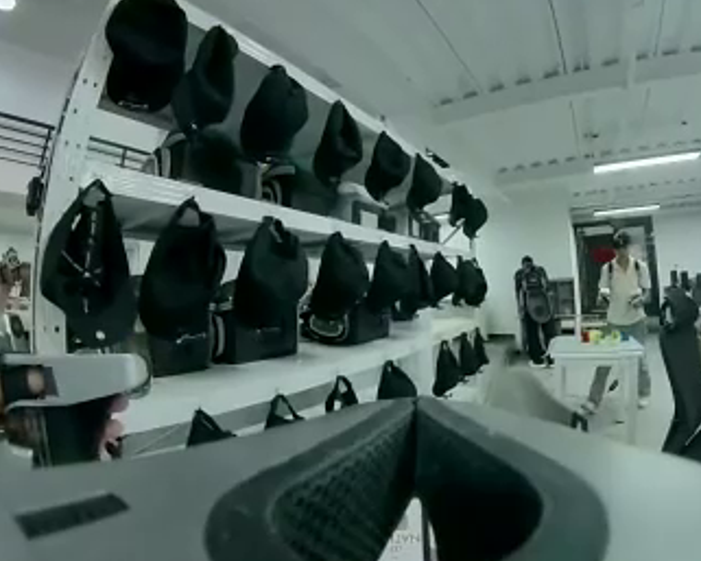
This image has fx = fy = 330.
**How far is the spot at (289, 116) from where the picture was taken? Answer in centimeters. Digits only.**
72.4

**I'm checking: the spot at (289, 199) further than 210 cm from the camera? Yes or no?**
no

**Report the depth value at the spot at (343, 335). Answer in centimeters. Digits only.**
125.3

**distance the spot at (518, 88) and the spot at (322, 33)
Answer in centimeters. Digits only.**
160.0

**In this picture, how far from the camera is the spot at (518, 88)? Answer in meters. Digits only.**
2.140

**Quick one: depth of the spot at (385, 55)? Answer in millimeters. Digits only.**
2013

